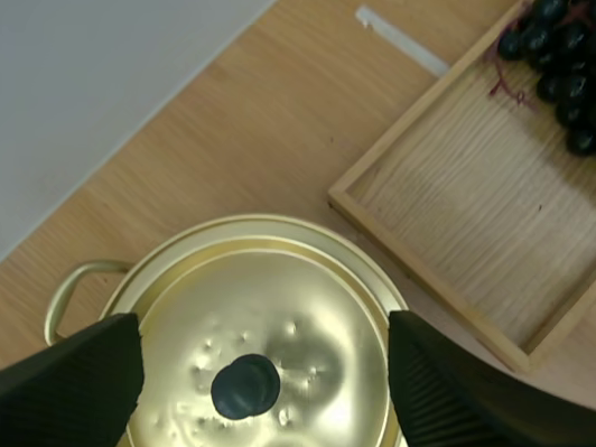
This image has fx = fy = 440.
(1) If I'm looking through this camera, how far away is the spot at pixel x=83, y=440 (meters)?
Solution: The spot at pixel x=83, y=440 sits about 0.089 m away.
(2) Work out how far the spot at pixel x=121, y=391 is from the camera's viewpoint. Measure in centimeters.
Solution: Around 10.7 cm.
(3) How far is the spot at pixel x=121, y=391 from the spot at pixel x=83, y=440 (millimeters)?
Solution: ~18 mm
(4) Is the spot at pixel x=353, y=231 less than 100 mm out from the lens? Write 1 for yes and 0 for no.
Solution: 0
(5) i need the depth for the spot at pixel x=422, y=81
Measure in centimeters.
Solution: Roughly 31.6 cm.
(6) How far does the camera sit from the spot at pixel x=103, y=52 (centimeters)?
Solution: Close to 26.7 cm.
